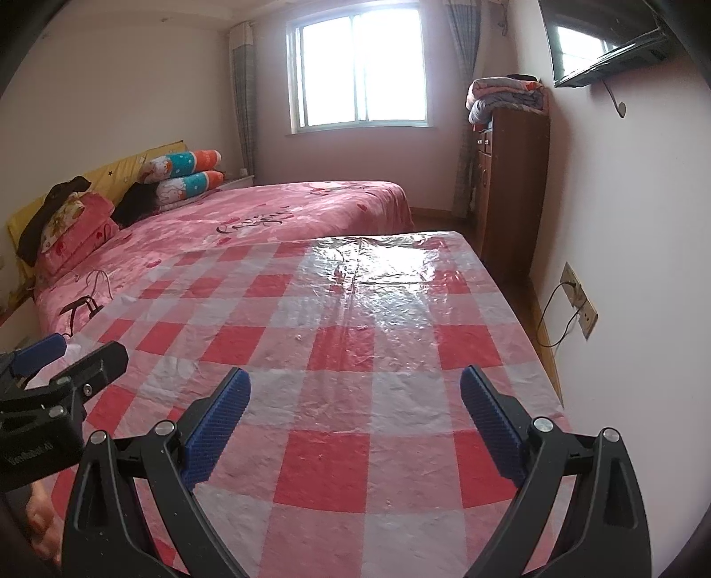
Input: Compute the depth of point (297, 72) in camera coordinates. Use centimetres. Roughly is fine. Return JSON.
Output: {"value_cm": 211}
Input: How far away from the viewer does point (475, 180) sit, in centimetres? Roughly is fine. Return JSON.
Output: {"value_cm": 186}
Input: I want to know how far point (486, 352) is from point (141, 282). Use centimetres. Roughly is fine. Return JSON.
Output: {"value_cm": 55}
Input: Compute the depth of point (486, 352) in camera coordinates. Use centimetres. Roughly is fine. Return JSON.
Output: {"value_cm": 22}
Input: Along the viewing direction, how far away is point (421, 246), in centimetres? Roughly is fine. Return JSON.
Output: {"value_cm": 42}
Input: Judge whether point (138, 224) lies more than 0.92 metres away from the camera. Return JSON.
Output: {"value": true}
